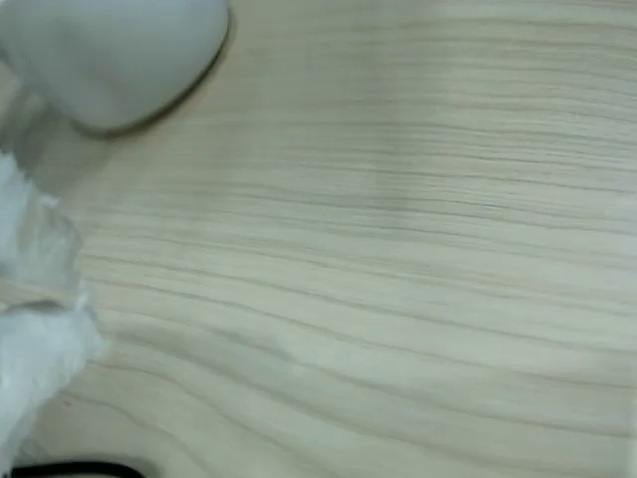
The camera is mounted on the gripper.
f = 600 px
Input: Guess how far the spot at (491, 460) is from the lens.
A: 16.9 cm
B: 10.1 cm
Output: B
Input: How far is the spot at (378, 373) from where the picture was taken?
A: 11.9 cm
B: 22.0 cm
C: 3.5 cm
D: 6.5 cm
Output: A
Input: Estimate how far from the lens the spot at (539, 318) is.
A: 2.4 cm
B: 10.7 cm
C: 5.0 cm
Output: B
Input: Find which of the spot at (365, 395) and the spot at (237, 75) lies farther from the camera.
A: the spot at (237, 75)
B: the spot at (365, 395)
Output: A
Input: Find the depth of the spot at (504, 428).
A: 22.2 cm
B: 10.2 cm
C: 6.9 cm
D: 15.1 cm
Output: B
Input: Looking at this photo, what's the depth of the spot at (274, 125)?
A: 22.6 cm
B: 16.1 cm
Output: B
